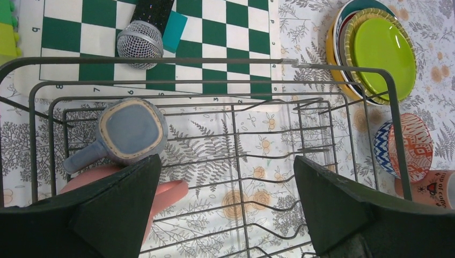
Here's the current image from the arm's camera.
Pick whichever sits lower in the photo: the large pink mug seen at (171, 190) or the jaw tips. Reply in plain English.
In the photo, the large pink mug seen at (171, 190) appears lower than the jaw tips.
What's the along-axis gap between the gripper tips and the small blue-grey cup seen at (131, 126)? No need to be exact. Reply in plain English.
The gripper's remaining advance to be level with the small blue-grey cup seen at (131, 126) is 0.03 m.
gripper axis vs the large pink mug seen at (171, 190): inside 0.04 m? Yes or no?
No.
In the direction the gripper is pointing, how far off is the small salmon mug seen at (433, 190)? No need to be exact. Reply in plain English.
The forward offset of the small salmon mug seen at (433, 190) from the gripper's fingertips along the tool axis is 0.09 m.
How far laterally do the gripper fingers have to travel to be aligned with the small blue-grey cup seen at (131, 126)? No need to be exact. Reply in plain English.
Laterally, the small blue-grey cup seen at (131, 126) lies away from the gripper tips by 0.07 m left.
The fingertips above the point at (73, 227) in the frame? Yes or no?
Yes.
